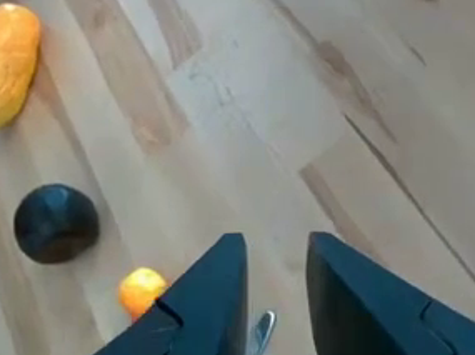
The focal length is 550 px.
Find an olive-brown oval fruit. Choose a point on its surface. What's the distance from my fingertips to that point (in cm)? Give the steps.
Where the fingertips would meet: pixel (288, 264), depth ≈ 10.9 cm
Olive-brown oval fruit: pixel (55, 225), depth ≈ 36.5 cm
Ahead = object depth - fingertip depth = 36.5 - 10.9 = 25.6 cm
Right of the fingertips ≈ -13.2 cm
Down from the fingertips ≈ 1.8 cm
Straight-line distance = √(ahead² + right² + down²) = √(25.6² + (-13.2)² + 1.8²) = 28.9 cm
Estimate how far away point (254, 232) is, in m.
0.34
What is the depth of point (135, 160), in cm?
40.3
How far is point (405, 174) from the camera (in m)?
0.31
